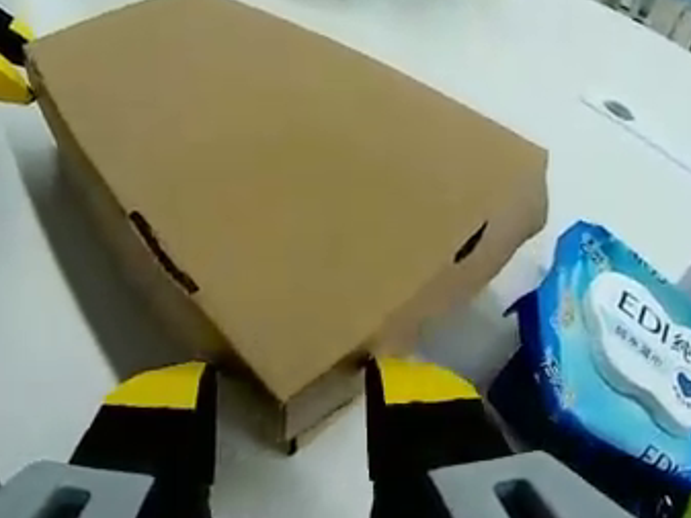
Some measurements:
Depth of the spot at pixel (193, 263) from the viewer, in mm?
Roughly 122mm.
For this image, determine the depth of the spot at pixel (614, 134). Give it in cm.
Around 36.6cm.
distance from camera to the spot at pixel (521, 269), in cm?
I'd say 25.1cm.
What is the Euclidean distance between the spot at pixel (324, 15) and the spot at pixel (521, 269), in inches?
16.0in or so.
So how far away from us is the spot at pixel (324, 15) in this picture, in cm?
47.8cm from the camera.
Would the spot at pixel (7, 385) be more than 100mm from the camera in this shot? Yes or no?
Yes.
